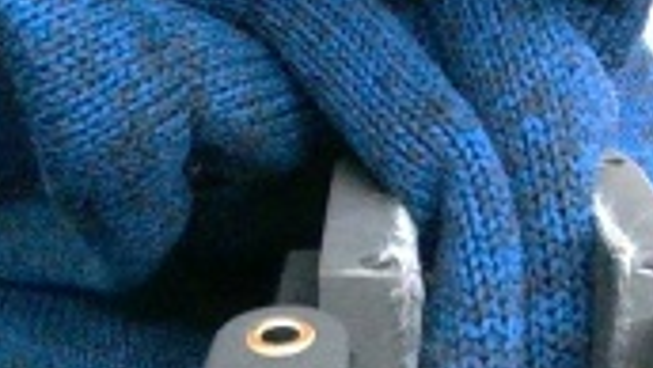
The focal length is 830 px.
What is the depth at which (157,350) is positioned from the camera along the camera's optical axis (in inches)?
3.91

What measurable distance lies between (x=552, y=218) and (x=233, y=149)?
3.5 centimetres

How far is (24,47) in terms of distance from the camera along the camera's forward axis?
8.2 centimetres

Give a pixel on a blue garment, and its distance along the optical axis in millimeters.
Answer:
(229, 58), 90 millimeters

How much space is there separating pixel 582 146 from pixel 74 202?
54 mm

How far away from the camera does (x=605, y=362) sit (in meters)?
0.079

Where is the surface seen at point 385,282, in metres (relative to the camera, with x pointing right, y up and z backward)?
(0.006, -0.009, -0.077)

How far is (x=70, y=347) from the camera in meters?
0.101

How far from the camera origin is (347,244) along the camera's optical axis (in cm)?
8.1

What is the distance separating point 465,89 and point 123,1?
38 millimetres

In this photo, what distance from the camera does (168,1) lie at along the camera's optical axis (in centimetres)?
9.2

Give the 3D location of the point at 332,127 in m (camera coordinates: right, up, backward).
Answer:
(0.001, 0.007, -0.095)

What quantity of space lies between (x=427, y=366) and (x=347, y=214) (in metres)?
0.017

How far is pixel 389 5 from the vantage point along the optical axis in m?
0.095

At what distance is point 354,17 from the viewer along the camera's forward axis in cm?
9.1

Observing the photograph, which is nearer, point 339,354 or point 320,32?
point 339,354

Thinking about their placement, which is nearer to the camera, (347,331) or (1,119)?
(347,331)
